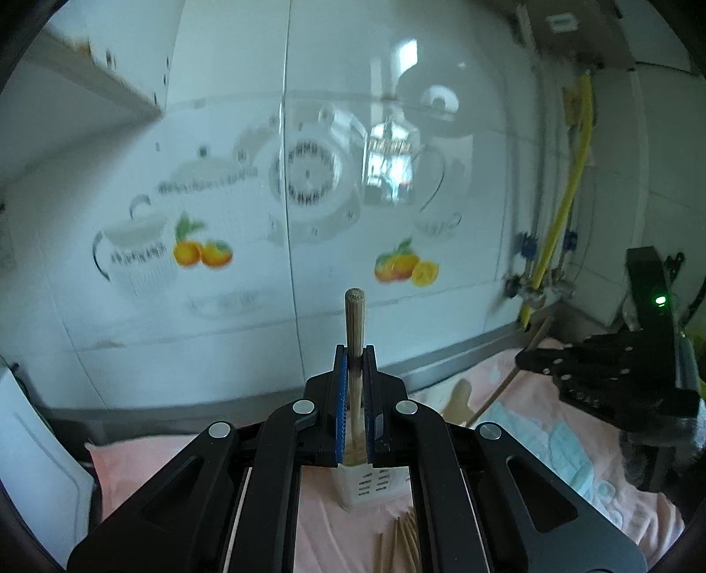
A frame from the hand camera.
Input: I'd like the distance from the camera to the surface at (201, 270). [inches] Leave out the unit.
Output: 9.9
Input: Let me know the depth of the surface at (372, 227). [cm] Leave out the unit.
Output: 30.5
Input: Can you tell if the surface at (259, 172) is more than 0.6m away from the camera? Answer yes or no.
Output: no
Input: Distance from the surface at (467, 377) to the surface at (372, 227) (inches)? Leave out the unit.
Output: 12.5
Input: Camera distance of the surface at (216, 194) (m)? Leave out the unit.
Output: 0.230
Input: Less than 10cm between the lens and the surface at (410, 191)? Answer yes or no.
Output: no
